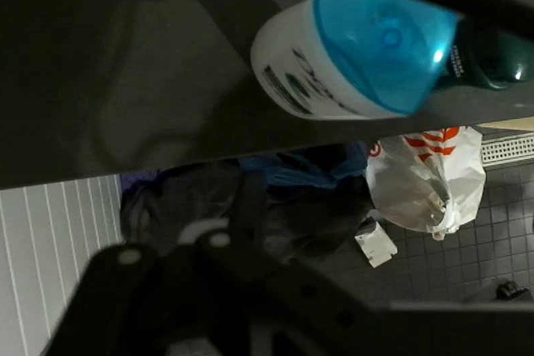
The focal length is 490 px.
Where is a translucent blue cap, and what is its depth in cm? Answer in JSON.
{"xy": [387, 33], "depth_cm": 15.4}
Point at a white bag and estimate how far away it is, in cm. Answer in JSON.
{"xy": [426, 171], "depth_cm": 113.4}
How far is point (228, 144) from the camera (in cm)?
35.8
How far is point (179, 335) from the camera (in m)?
0.112
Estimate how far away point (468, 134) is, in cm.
137.3
